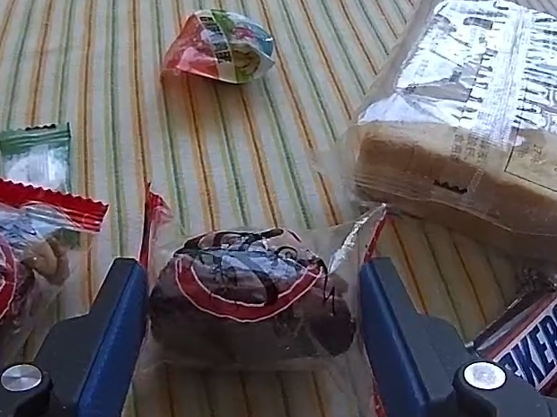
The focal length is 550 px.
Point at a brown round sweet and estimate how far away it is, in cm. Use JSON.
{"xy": [251, 300], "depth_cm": 11.4}
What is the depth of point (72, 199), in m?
0.15
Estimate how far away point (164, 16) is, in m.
0.23
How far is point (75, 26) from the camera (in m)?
0.22
